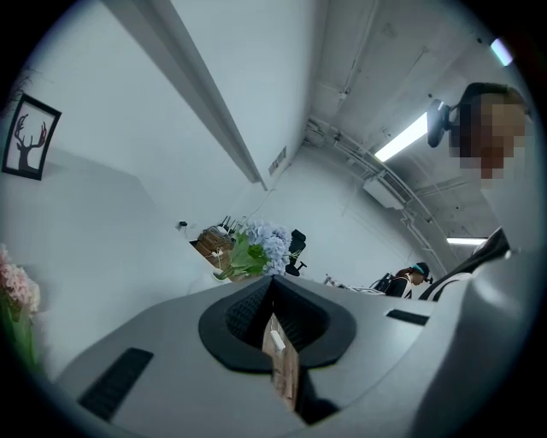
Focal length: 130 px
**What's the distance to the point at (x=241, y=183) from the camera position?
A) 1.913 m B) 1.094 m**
A) 1.913 m

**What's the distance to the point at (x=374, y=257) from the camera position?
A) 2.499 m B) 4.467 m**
A) 2.499 m

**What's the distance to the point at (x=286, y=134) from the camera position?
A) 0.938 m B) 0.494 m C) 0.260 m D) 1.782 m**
D) 1.782 m

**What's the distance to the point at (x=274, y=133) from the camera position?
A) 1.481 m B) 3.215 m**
A) 1.481 m

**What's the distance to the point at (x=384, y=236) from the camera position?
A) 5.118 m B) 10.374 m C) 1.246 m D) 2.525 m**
D) 2.525 m

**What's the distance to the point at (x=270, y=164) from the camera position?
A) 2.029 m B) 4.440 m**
A) 2.029 m

